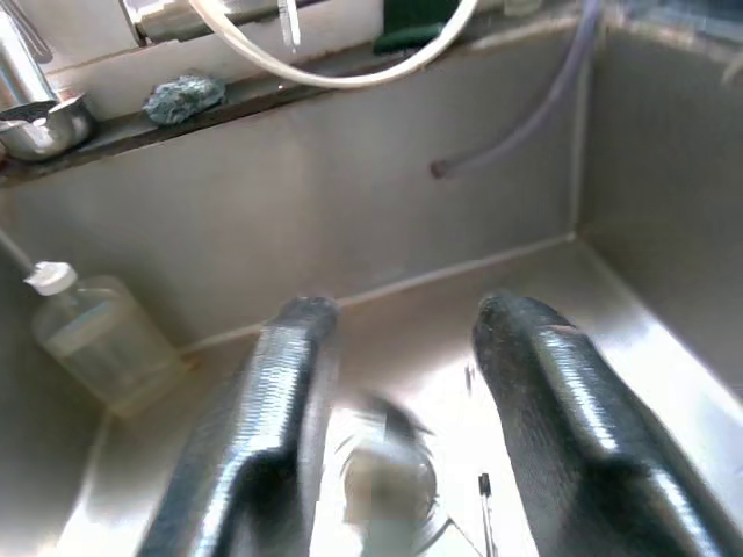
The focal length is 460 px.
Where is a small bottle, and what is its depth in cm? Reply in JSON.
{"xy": [91, 325], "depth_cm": 39.1}
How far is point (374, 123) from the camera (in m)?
0.394
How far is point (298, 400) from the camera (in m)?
0.062
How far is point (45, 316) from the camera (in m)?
0.380
